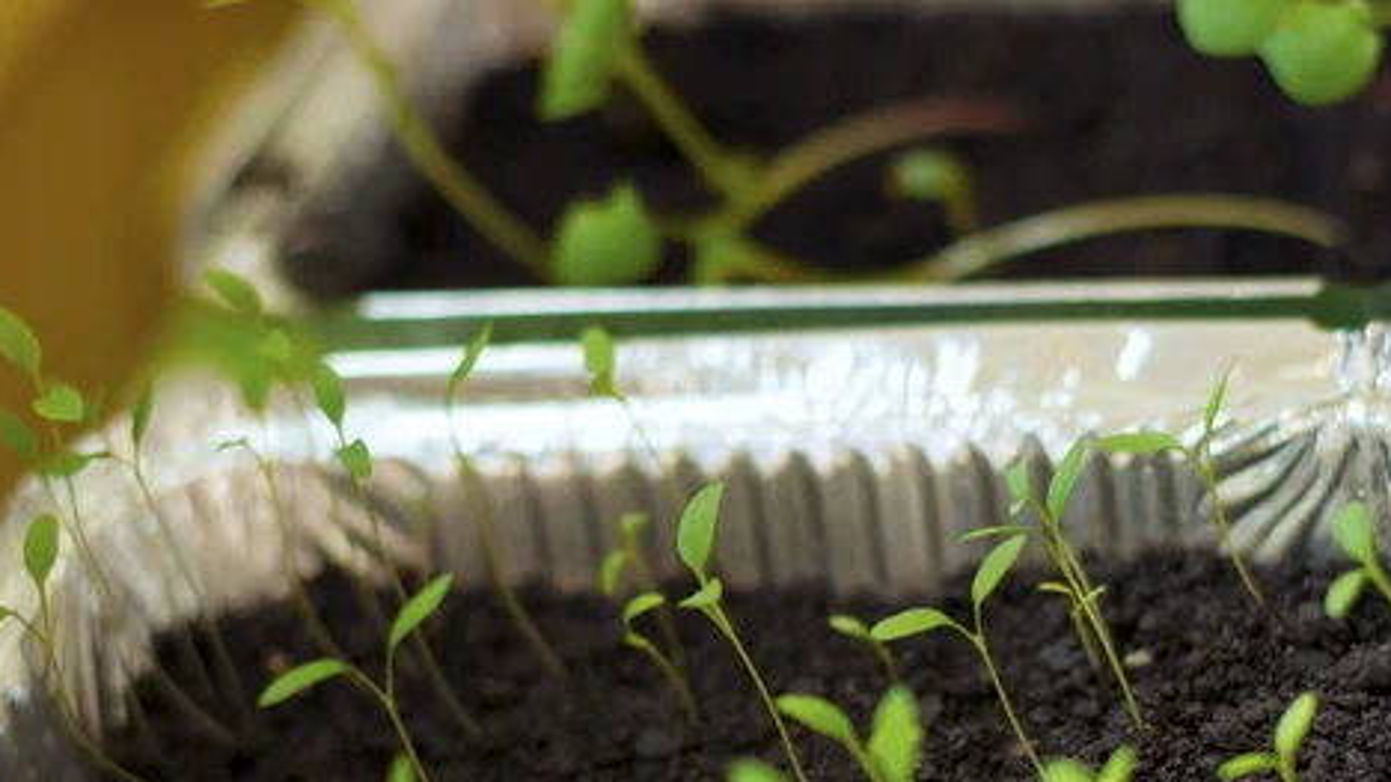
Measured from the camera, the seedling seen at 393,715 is 13.1 in away.
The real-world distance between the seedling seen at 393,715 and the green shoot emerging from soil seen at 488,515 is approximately 2.1 in.
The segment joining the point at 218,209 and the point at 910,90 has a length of 4.5 in.
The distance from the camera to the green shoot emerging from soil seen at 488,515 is 15.0 in.
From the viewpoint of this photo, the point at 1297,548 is 13.9 in away.
